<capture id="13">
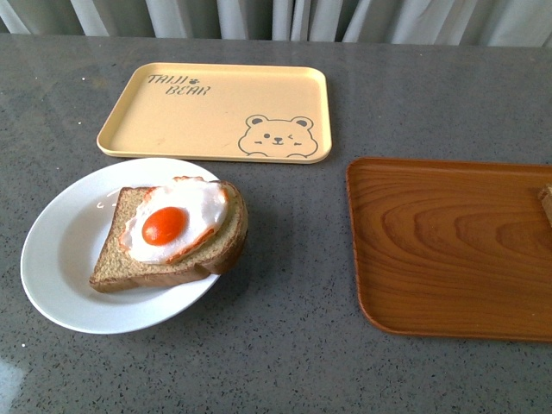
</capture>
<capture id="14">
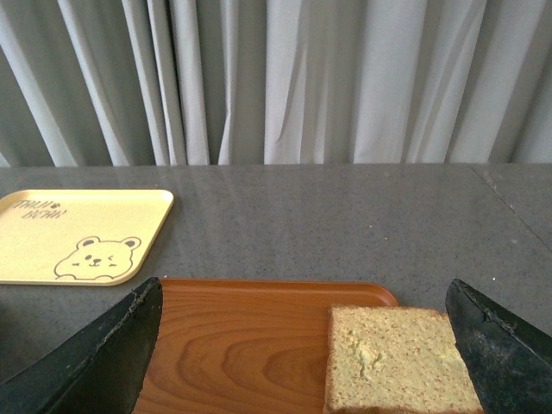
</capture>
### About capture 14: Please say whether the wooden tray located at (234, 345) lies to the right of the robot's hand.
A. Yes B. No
B

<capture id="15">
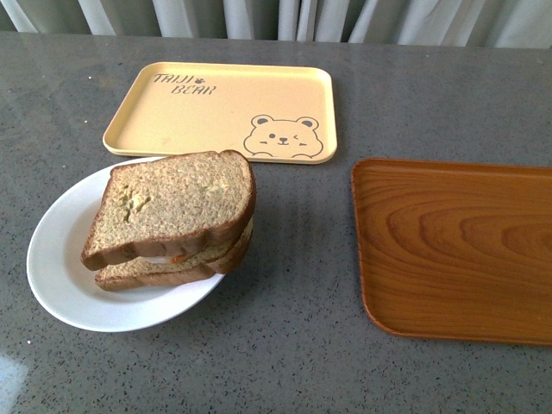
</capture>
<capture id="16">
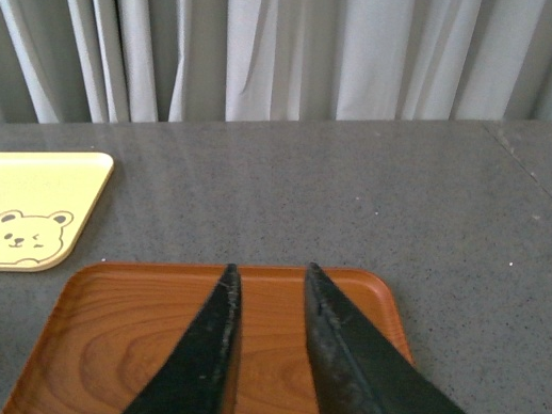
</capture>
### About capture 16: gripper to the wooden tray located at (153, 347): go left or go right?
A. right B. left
B

